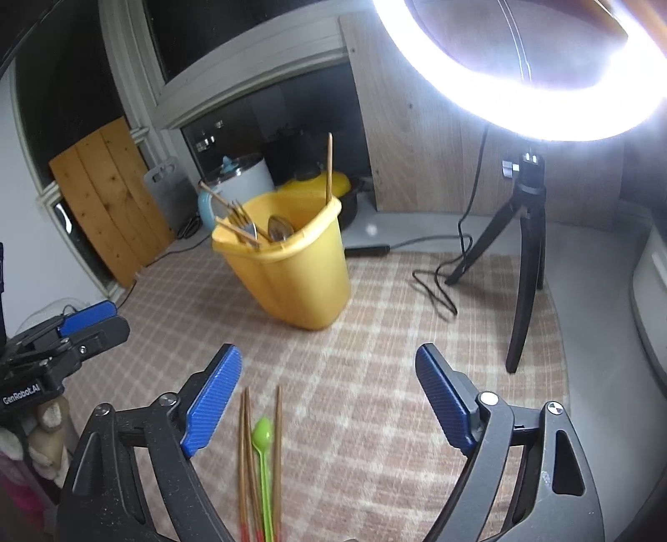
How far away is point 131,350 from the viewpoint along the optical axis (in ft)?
1.226

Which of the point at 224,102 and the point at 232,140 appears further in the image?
the point at 232,140

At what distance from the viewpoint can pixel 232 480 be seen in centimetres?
19.3

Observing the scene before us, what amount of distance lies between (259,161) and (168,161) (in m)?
0.396

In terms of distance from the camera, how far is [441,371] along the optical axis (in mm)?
88

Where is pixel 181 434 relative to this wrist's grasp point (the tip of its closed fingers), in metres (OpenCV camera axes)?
(-0.045, 0.010, -0.073)

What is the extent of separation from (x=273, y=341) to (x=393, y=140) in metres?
0.384

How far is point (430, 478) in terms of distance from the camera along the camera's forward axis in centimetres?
16.2

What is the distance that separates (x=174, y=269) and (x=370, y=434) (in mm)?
566

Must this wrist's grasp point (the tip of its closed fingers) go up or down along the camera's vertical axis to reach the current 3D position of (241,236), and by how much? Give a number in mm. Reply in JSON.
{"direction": "up", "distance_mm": 84}

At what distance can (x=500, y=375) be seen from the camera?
0.696 ft

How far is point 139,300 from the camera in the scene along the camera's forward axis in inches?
19.41

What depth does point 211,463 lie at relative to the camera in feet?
0.688

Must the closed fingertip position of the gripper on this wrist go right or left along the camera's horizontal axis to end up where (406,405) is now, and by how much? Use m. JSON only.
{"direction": "right", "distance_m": 0.075}

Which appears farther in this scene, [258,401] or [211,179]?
[211,179]

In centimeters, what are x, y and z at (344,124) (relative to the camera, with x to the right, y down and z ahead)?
(3.6, -34.5, 51.4)

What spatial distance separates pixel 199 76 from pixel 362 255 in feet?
1.979

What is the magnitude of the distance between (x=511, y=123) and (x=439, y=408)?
0.200 m

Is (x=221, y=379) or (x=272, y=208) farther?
(x=272, y=208)

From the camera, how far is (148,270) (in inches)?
23.44

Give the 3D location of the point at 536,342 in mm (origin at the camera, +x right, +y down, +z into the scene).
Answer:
(238, 76, 218)

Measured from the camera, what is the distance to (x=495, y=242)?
35.6 cm

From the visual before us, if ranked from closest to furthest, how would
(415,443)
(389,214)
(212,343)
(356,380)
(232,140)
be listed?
(415,443) → (356,380) → (212,343) → (389,214) → (232,140)

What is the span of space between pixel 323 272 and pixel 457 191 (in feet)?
1.040

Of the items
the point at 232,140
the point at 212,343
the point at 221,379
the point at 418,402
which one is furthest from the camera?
the point at 232,140

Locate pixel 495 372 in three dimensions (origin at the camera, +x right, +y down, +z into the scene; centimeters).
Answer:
(17.4, 10.1, 21.6)

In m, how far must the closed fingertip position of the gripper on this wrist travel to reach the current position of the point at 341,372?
0.158
